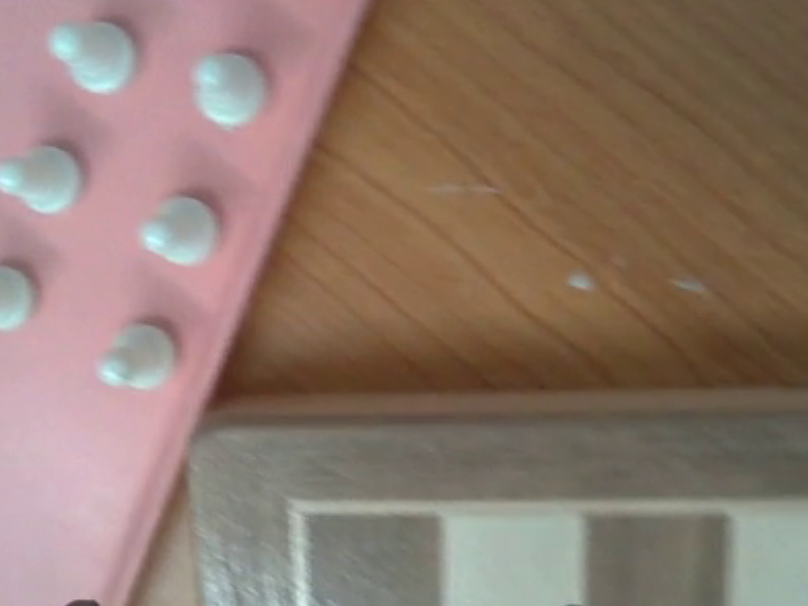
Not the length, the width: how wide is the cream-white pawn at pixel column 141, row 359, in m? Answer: ~0.017m
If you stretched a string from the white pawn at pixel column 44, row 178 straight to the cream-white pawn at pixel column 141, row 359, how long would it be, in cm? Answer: ~4.8cm
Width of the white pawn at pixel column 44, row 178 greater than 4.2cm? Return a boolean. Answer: false
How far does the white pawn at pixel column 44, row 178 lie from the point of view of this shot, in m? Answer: ~0.187m
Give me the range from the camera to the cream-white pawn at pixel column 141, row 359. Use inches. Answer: ~7.5in
